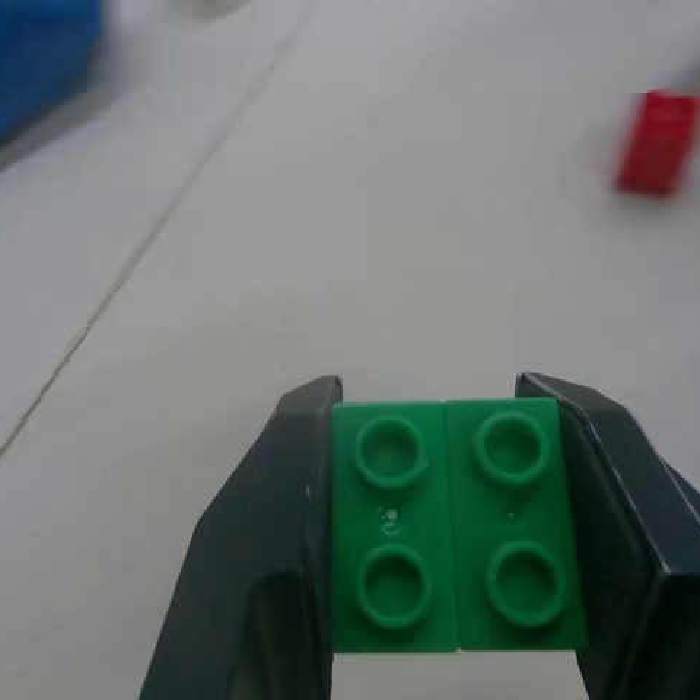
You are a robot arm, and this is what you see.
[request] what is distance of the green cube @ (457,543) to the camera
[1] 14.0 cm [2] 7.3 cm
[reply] 2
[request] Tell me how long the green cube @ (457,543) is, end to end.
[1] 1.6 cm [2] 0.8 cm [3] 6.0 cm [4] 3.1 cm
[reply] 4
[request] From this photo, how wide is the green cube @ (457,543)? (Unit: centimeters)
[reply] 1.5 cm.
